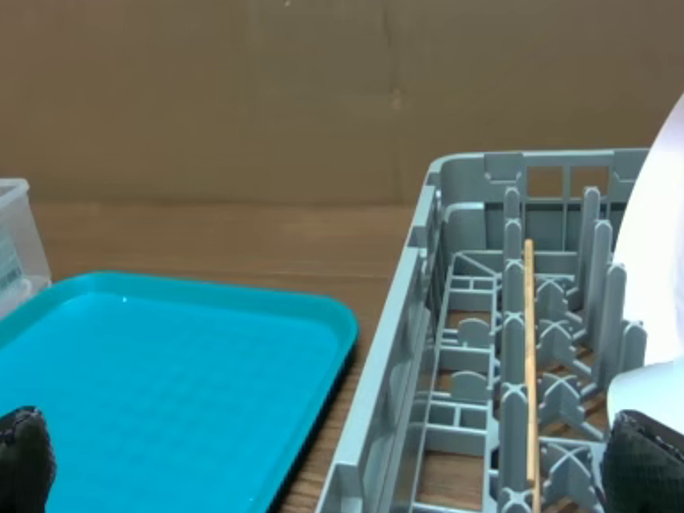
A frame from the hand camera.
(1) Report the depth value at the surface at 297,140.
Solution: around 63.9 centimetres
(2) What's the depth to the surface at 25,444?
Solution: around 8.8 centimetres
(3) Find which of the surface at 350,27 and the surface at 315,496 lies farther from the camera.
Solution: the surface at 350,27
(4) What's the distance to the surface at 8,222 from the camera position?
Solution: around 48.1 centimetres
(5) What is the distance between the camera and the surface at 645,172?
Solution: around 36.9 centimetres
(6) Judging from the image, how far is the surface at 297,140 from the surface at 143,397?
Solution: around 34.2 centimetres
